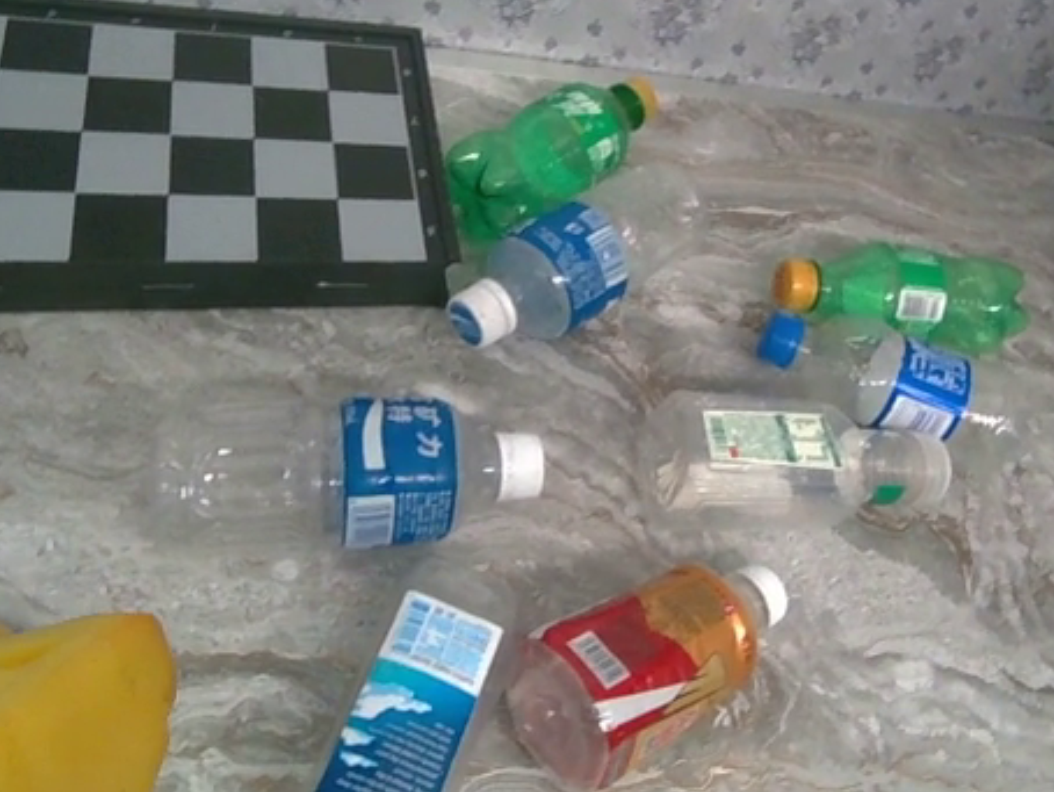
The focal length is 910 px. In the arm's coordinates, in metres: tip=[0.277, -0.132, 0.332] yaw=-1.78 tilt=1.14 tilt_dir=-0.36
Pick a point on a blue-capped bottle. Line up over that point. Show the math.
Blue-capped bottle: at (576, 258)
Going straight down, the gripper lands: below the picture
Gap right in the picture ≈ 0.056 m
Gap up in the picture ≈ 0.282 m
Picture right, in the arm's axes = (cos(yaw), sin(yaw)) = (cos(-1.78), sin(-1.78)) = (-0.208, -0.978)
Picture up, in the arm's axes = (-sin(yaw), cos(yaw)) = (0.978, -0.208)
Move = gap right * picture right + gap up * picture up = 0.056 * (-0.208, -0.978) + 0.282 * (0.978, -0.208) = (0.264, -0.113) m
Goal = tip + move = (0.277, -0.132) + (0.264, -0.113) = (0.541, -0.245) m
Length of the move = sqrt(0.264^2 + (-0.113)^2) = 0.287 m
Lined up to begin with (within 0.02 m)? 0.287 >= 0.02, so no
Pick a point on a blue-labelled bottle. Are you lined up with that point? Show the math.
Blue-labelled bottle: at (265, 468)
Going straight down, the gripper lands: below the picture
Gap right in the picture ≈ -0.064 m
Gap up in the picture ≈ 0.144 m
Picture right, in the arm's axes = (cos(yaw), sin(yaw)) = (cos(-1.78), sin(-1.78)) = (-0.208, -0.978)
Picture up, in the arm's axes = (-sin(yaw), cos(yaw)) = (0.978, -0.208)
Move = gap right * picture right + gap up * picture up = -0.064 * (-0.208, -0.978) + 0.144 * (0.978, -0.208) = (0.154, 0.033) m
Goal = tip + move = (0.277, -0.132) + (0.154, 0.033) = (0.431, -0.099) m
Length of the move = sqrt(0.154^2 + 0.033^2) = 0.157 m
Lined up (within 0.02 m)? 0.157 >= 0.02, so no
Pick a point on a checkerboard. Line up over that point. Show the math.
Checkerboard: at (66, 154)
Going straight down, the gripper lands: below the picture
Gap right in the picture ≈ -0.193 m
Gap up in the picture ≈ 0.299 m
Picture right, in the arm's axes = (cos(yaw), sin(yaw)) = (cos(-1.78), sin(-1.78)) = (-0.208, -0.978)
Picture up, in the arm's axes = (-sin(yaw), cos(yaw)) = (0.978, -0.208)
Move = gap right * picture right + gap up * picture up = -0.193 * (-0.208, -0.978) + 0.299 * (0.978, -0.208) = (0.333, 0.127) m
Goal = tip + move = (0.277, -0.132) + (0.333, 0.127) = (0.610, -0.005) m
Length of the move = sqrt(0.333^2 + 0.127^2) = 0.356 m
Lined up to begin with (within 0.02 m)? 0.356 >= 0.02, so no
